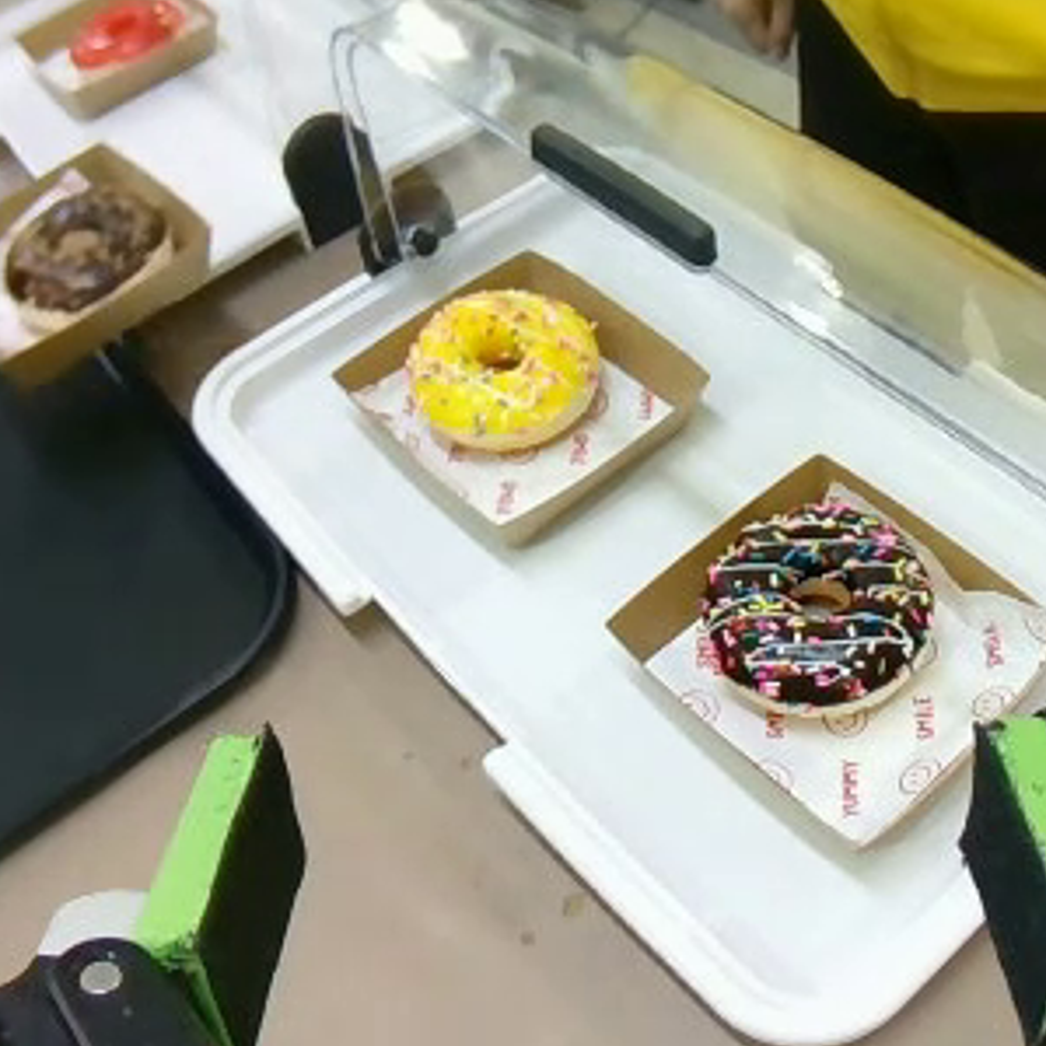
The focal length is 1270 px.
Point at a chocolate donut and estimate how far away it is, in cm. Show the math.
Pixel: (823, 599)
Endpoints: (711, 644), (929, 578)
Span in the image = sqrt((929 - 711)^2 + (644 - 578)^2) = 228 px
Real span: about 9.1 cm
Distance from the camera = focal length * real span / span in the image = 1270 * 9.1 / 228 = 50.7 cm
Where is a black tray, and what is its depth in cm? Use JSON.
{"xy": [5, 582], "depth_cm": 56.5}
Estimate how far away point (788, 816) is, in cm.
46.5
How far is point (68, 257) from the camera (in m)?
0.590
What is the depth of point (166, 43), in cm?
85.8
